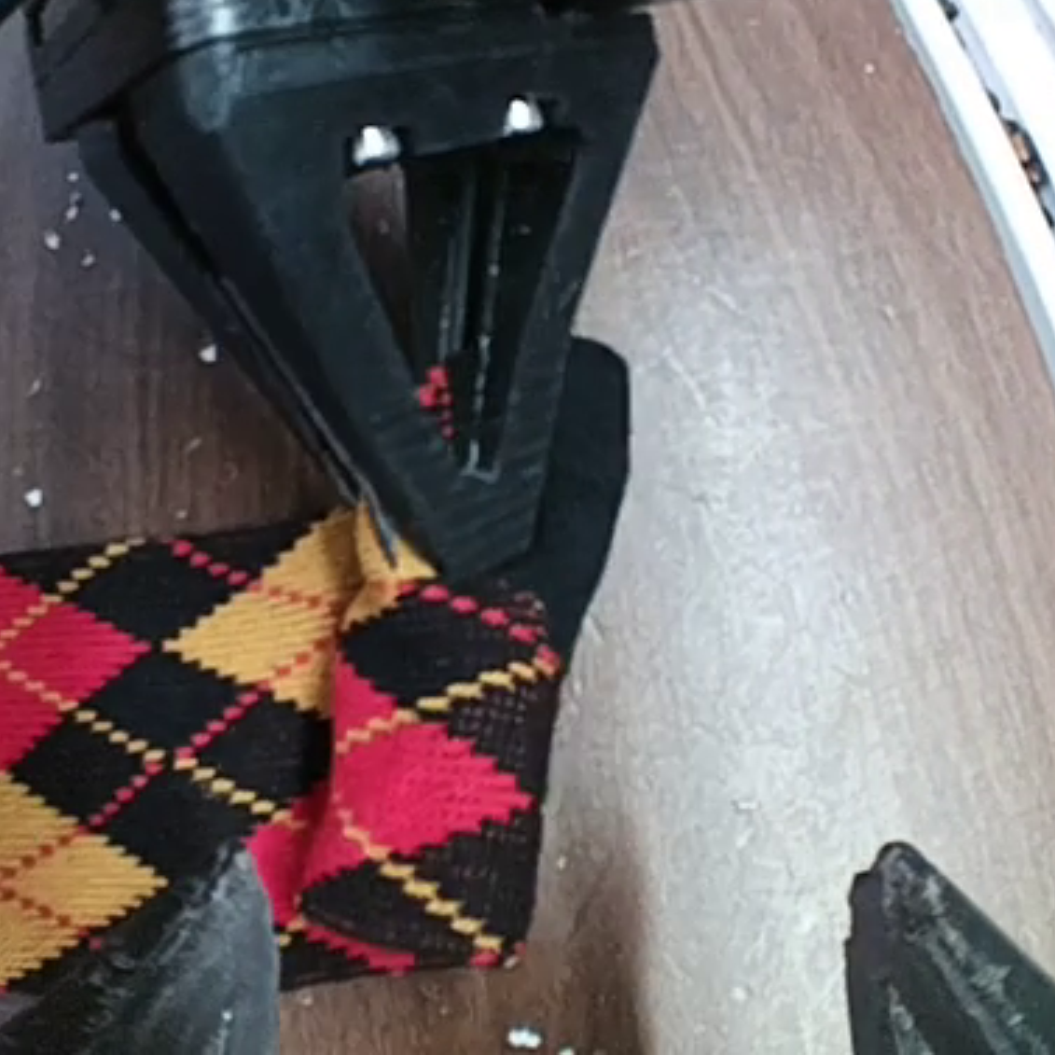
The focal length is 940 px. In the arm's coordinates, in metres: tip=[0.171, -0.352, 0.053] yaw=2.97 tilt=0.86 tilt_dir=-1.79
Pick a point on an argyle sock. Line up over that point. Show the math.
Argyle sock: pixel (6, 745)
Where the gripper would land: (553, 887)
Error right in the image: about -0.087 m
Error up in the image: about 0.013 m
Image right, in the arm's axes = (cos(yaw), sin(yaw)) = (cos(2.97), sin(2.97)) = (-0.985, 0.171)
Image up, in the arm's axes = (-sin(yaw), cos(yaw)) = (-0.171, -0.985)
Move = error right * image right + error up * image up = -0.087 * (-0.985, 0.171) + 0.013 * (-0.171, -0.985) = (0.083, -0.028) m
New position = tip + move = (0.171, -0.352) + (0.083, -0.028) = (0.254, -0.380) m
Distance to move = sqrt(0.083^2 + (-0.028)^2) = 0.088 m
Already lined up (within 0.02 m)? 0.088 >= 0.02, so no
